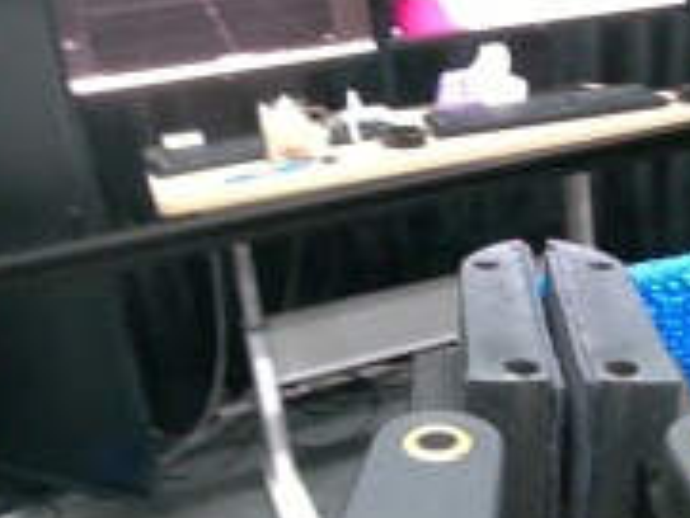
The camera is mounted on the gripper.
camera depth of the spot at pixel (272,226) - 1.08 m
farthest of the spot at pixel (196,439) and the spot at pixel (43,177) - the spot at pixel (196,439)
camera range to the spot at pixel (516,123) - 1.40 m
